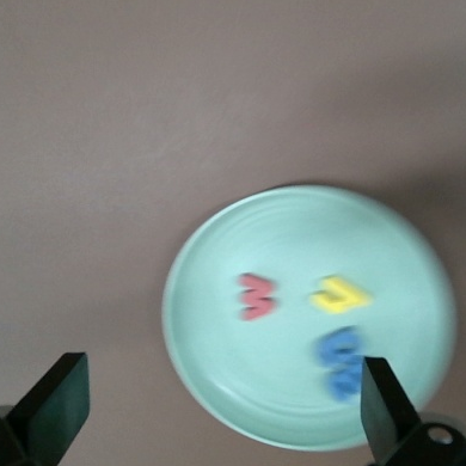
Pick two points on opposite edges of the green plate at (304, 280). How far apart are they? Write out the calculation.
Physical size ≈ 20.8 cm
Edges: (189, 390), (426, 243)
Apparent size = √((426 - 189)² + (390 - 243)²) = 279 px
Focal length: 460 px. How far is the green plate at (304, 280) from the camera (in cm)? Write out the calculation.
Distance from the camera = focal length · physical size / apparent size = 460 · 20.8 / 279 = 34.3 cm
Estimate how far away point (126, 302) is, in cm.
37.5
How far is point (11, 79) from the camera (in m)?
0.355
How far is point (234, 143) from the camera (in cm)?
34.1
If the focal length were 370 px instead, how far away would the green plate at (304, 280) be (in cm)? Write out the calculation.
Distance from the camera = focal length · physical size / apparent size = 370 · 20.8 / 279 = 27.6 cm
